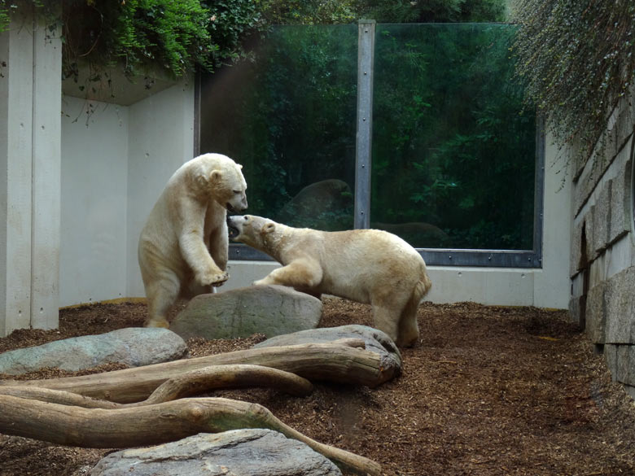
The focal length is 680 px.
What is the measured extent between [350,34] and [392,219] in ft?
7.68

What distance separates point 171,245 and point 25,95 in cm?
177

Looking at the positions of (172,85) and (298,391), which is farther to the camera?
(172,85)

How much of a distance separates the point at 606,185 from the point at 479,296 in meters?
3.73

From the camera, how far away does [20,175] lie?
5.71m

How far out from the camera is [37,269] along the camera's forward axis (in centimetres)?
585

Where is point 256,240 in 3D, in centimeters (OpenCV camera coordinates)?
(-55, 2, 607)

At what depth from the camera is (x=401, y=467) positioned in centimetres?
295

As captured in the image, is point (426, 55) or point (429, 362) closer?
point (429, 362)

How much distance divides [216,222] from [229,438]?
3.81 metres

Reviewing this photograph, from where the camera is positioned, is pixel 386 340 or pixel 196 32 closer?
pixel 386 340

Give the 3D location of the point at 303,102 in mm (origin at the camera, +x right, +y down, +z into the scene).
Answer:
(-179, -1710, 8547)

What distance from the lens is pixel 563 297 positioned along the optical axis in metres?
7.98

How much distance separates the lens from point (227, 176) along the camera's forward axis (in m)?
5.51

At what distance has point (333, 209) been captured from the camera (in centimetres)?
848

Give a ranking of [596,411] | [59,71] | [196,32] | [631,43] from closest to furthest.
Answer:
[631,43] < [596,411] < [59,71] < [196,32]

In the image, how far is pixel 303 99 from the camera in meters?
8.55

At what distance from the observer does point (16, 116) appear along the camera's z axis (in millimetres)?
5680

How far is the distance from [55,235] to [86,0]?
213 centimetres

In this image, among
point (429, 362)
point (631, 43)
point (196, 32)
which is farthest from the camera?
point (196, 32)

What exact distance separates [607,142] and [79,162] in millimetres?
5913

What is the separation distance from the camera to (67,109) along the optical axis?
312 inches

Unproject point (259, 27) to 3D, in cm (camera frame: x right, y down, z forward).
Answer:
(-73, -264, 849)
